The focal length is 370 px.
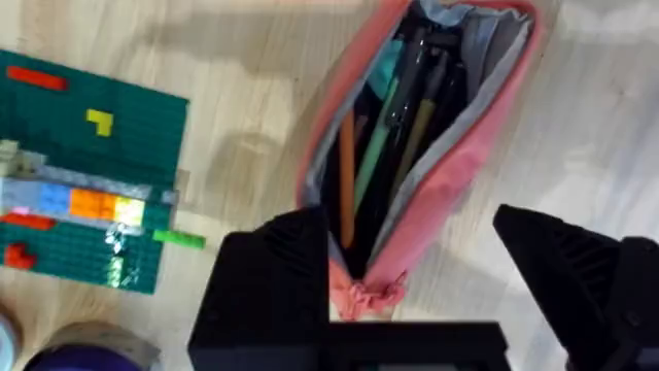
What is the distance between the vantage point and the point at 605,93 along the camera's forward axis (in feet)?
0.979

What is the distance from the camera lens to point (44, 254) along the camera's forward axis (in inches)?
11.34

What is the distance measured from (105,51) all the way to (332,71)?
0.520 feet

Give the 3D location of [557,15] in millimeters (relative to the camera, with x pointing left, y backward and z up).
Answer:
(-173, -280, 130)

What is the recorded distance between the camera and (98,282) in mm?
299

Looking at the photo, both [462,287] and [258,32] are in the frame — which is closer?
[258,32]

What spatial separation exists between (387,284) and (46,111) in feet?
0.870

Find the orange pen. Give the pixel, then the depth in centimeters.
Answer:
(346,176), 26.2 centimeters

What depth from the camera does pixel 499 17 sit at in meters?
0.215

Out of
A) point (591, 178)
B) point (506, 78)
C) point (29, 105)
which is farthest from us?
point (591, 178)

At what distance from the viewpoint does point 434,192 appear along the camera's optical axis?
230 mm

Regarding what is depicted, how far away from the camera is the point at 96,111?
263 millimetres

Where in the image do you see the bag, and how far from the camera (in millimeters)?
(443, 155), 220 millimeters

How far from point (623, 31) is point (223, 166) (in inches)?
12.73

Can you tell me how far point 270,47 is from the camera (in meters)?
0.269

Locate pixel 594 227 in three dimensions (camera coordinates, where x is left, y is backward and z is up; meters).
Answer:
(-0.234, -0.327, -0.033)

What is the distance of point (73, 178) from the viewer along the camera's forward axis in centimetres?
22.4

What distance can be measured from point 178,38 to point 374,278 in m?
0.212

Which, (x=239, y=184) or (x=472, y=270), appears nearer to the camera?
(x=239, y=184)

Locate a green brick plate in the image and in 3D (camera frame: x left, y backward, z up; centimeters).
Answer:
(101,153), at (16.4, -27.4, 2.6)

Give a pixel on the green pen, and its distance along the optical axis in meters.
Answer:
[383,134], 0.256 meters
